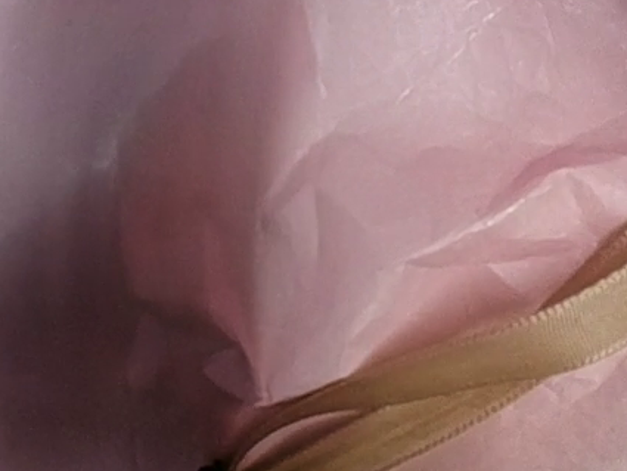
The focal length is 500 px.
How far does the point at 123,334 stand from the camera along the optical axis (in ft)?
0.30

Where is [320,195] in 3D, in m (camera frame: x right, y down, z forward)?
(0.001, -0.007, 0.086)

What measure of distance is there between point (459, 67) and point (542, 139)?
0.02 meters

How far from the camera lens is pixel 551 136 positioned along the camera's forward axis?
0.08 meters

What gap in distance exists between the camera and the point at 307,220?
0.09m

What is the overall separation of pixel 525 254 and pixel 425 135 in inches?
1.05

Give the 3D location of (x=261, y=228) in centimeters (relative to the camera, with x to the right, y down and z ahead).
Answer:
(-0.9, -0.1, 8.7)

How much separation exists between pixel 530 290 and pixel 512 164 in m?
0.02

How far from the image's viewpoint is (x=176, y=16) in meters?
0.08

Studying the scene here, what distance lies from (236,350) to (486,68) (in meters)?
0.07

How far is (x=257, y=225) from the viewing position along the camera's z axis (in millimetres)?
87

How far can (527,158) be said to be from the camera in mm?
81

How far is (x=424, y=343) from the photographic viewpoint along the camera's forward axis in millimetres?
80

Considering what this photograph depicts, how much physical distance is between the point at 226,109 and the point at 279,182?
1.6 cm

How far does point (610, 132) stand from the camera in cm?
8.0

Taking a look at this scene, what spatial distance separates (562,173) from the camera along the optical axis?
0.08 metres

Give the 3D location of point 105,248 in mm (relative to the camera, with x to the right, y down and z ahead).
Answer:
(-40, 3, 90)
